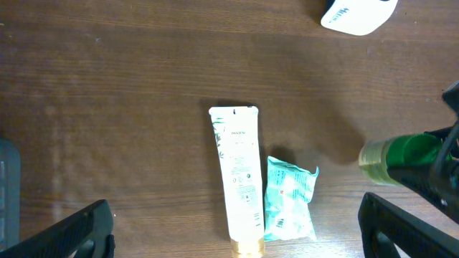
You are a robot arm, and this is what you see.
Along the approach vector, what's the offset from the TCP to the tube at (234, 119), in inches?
9.5 in
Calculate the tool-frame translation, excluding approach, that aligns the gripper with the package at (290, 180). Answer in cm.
right 8.6 cm, down 13.7 cm
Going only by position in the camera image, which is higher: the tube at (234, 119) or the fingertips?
the tube at (234, 119)
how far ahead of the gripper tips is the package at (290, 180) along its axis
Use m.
0.193 m
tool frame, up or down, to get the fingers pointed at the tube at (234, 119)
down
